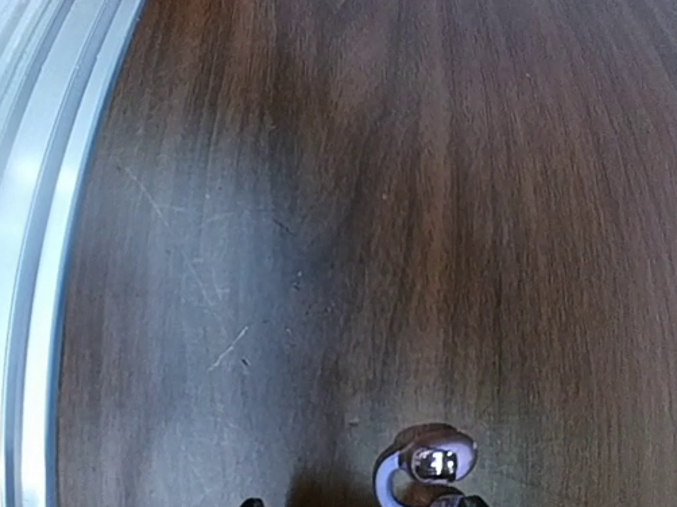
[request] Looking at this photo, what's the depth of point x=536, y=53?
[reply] 153 millimeters.
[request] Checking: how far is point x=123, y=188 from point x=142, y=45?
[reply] 67 millimeters.
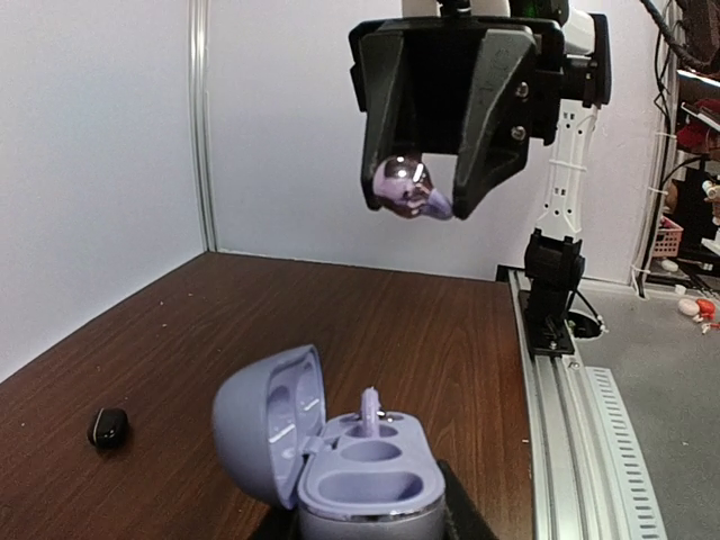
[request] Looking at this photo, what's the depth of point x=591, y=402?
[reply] 391 millimeters.
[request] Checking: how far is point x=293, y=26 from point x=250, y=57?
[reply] 126 millimeters.
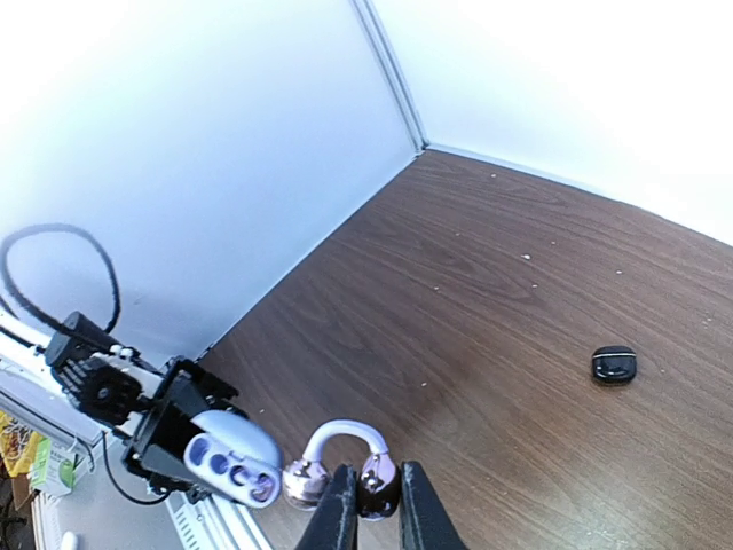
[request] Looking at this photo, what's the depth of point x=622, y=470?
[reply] 308 millimeters.
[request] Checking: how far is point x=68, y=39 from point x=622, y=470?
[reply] 898 millimeters.
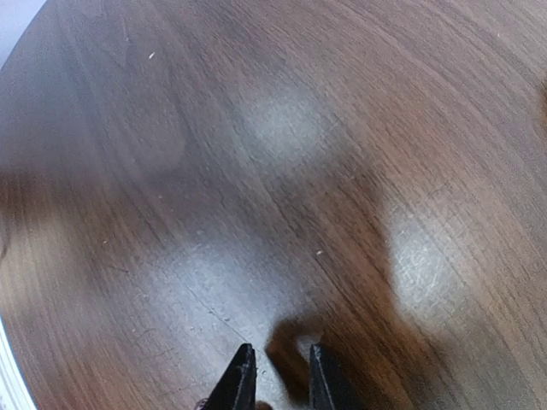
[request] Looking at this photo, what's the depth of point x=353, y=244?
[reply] 97 millimeters.
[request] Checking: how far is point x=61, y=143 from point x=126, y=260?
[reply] 111 millimeters.
